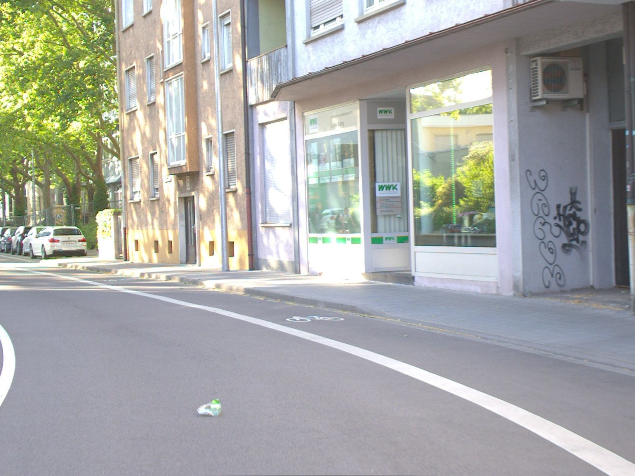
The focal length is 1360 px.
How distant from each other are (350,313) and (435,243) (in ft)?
14.3

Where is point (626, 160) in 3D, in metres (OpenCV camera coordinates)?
(4.46, -1.12, 19.67)

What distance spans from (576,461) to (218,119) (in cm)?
2873

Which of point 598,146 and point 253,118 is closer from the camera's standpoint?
point 598,146

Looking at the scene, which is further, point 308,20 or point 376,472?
point 308,20

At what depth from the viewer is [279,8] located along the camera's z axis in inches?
1273

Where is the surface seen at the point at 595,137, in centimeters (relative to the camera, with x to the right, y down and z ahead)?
(404, -145, 1972)

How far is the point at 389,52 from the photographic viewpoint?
22.0 meters

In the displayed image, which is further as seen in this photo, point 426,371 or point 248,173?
point 248,173

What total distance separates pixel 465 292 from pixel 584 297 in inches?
103

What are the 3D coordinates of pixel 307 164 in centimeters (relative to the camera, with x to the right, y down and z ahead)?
(-22, -157, 2908)

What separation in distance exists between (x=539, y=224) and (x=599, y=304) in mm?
2674

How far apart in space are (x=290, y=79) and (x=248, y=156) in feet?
22.0

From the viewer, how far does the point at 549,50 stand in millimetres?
19449

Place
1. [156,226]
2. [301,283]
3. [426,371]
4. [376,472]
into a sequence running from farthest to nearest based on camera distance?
[156,226] → [301,283] → [426,371] → [376,472]

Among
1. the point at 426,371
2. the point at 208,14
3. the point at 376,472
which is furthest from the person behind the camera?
the point at 208,14

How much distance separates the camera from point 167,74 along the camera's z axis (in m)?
41.5

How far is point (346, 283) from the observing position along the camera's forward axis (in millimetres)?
23624

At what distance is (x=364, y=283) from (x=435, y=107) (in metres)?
3.21

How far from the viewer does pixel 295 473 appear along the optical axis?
754 centimetres

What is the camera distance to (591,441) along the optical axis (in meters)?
8.56

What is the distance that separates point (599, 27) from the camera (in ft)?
58.1

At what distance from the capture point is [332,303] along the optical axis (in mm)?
21001
